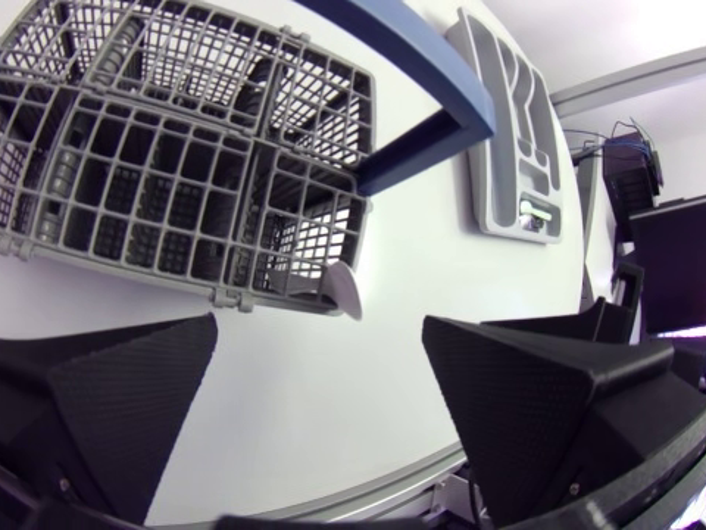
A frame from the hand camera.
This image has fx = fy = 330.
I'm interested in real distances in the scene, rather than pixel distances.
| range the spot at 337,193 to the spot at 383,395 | 24.3 cm. |
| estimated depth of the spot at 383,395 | 33.1 cm. |
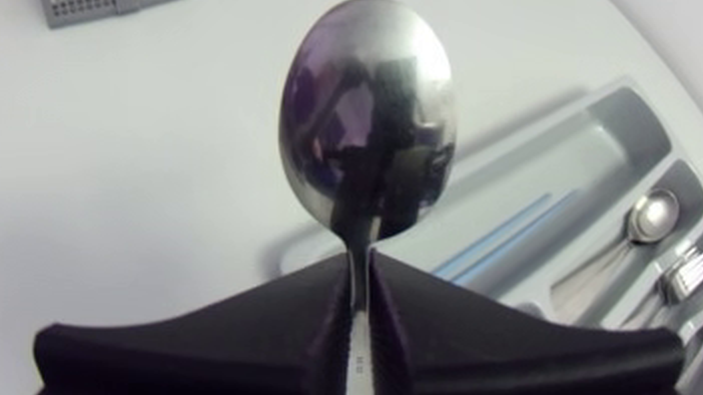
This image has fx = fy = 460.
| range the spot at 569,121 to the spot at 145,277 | 32.3 cm. |
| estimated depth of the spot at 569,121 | 32.8 cm. |
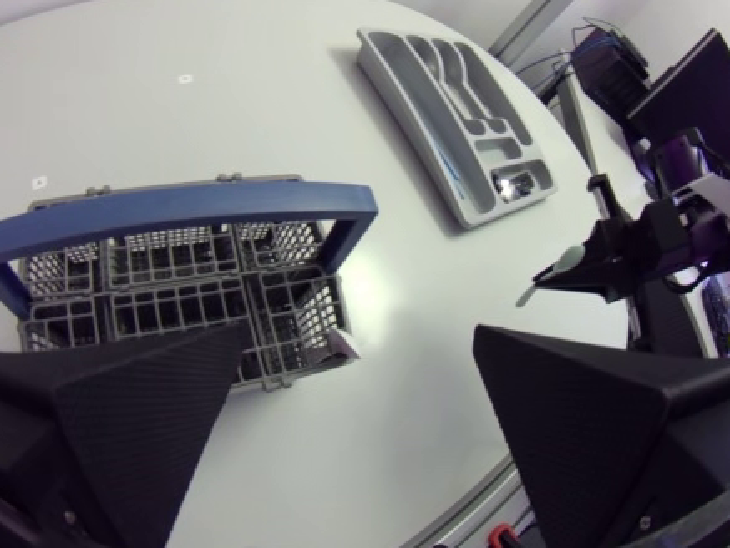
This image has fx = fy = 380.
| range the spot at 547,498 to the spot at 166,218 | 15.3 cm. |
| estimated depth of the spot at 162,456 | 6.5 cm. |
